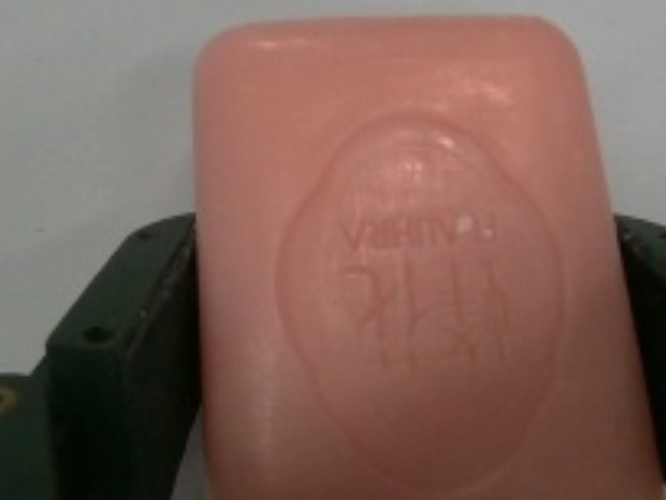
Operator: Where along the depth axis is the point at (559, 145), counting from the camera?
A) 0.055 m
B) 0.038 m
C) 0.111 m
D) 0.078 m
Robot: D)
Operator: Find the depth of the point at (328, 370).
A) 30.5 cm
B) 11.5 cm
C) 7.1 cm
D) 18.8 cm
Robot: C)
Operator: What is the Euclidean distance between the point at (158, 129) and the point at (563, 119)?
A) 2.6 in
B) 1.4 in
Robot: A)
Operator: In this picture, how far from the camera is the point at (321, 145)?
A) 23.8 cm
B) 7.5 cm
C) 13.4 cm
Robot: B)
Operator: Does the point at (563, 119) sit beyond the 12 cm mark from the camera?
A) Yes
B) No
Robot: B)
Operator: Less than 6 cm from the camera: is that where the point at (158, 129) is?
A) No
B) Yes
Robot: A)
